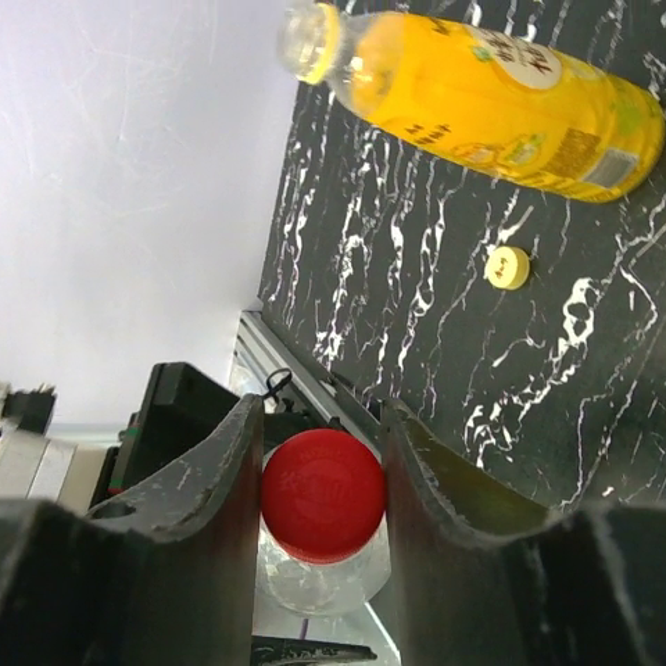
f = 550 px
Would pushing the orange juice bottle @ (512, 110) to the left, as seen from the camera, move it toward the red cap @ (323, 479)? Answer in JSON. -> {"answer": "yes"}
A time-of-flight sensor at the camera times light round trips. Which gives the shorter round trip: the red cap @ (323, 479) or the yellow cap @ (509, 262)? Answer in JSON. -> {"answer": "the red cap"}
If the robot was trying to centre the yellow cap @ (509, 262), did its aim overshoot to the right? Answer in JSON. -> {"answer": "no"}
To put a marker next to the red cap @ (323, 479) on the side nearest the yellow cap @ (509, 262), should it go on the left or right of the red cap @ (323, 479) in the photo? Answer in JSON. -> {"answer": "right"}
After a top-bottom mirror of this image, would the orange juice bottle @ (512, 110) sit in the right or left half? Answer in JSON. -> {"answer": "right"}
